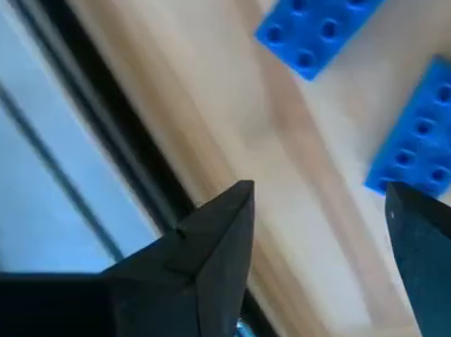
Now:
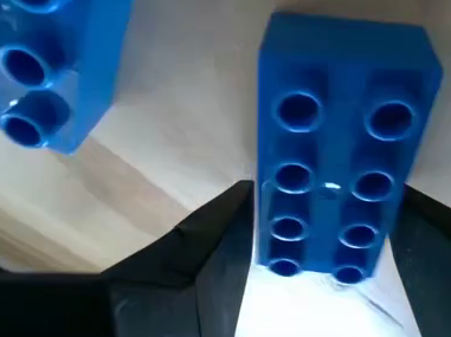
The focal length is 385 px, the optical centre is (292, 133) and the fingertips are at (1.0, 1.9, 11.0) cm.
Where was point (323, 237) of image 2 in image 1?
[419, 169]
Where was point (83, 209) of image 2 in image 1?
[257, 131]
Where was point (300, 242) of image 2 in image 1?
[404, 170]
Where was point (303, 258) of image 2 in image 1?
[400, 179]
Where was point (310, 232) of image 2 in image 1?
[414, 164]
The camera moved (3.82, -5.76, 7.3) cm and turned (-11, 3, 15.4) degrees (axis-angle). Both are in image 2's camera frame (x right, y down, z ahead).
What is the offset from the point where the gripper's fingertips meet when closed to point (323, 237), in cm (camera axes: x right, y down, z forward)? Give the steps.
Match in image 1: (419, 169)
Lens distortion: small
With the camera's turn undone = (419, 169) rotated by (11, -3, -15.4) degrees = (393, 64)
Disparity in y = 64 - 237 = -173 px
Pixels from centre = 64 - 133 = -69 px
Depth = (focal length · move down - pixels from centre · move ahead) / disparity = (385 · (-5.76) - (-69) · 7.3) / (-173) = (-2217.6 - (-503.7)) / (-173) = -1713.9 / (-173) = 9.9 cm
Right of the camera = (x - centre x) · depth / focal length = (323 - 292) · 9.9 / 385 = 0.8 cm
Down from the camera = (y - centre y) · depth / focal length = (237 - 133) · 9.9 / 385 = 2.7 cm
From the fingertips = (right, down, depth) - fingertips = (0.8, 2.7, 9.9) - (1.0, 1.9, 11.0) = (-0.2, 0.8, -1.1) cm
Between the fingers? yes
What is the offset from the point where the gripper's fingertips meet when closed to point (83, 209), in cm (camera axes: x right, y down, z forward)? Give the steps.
Match in image 1: (257, 131)
Lens distortion: small
With the camera's turn undone = (257, 131) rotated by (11, -3, -15.4) degrees = (227, 69)
Disparity in x = 227 - 83 = 144 px
Pixels from centre = 227 - 292 = -65 px
Depth = (focal length · move right - pixels from centre · move ahead) / disparity = (385 · 3.82 - (-65) · 7.3) / 144 = (1470.7 - (-474.5)) / 144 = 1945.2 / 144 = 13.5 cm
Right of the camera = (x - centre x) · depth / focal length = (83 - 292) · 13.5 / 385 = -7.3 cm
Down from the camera = (y - centre y) · depth / focal length = (209 - 133) · 13.5 / 385 = 2.7 cm
From the fingertips = (right, down, depth) - fingertips = (-7.3, 2.7, 13.5) - (1.0, 1.9, 11.0) = (-8.3, 0.8, 2.5) cm
Between the fingers? no
